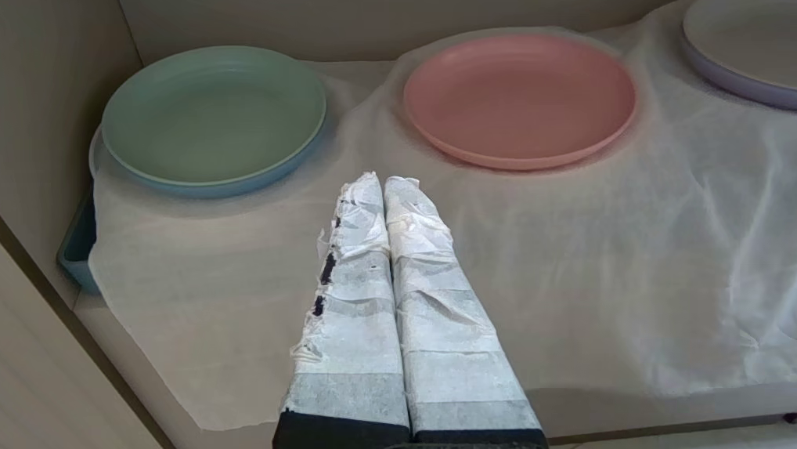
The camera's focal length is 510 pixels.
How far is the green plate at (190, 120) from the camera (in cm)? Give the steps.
True size ≈ 19.5 cm
Edges: (103, 139), (323, 92)
Apparent size = sqrt((323 - 103)^2 + (139 - 92)^2) = 225 px
Distance from the camera = focal length * true size / apparent size = 510 * 19.5 / 225 = 44.2 cm
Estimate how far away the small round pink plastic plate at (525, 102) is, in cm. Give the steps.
True size ≈ 19.7 cm
Edges: (405, 102), (635, 102)
Apparent size = 635 - 405 = 230 px
Distance from the camera = focal length * true size / apparent size = 510 * 19.7 / 230 = 43.7 cm
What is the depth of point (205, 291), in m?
0.403
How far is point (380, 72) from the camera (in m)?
0.605
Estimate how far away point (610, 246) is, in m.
0.408
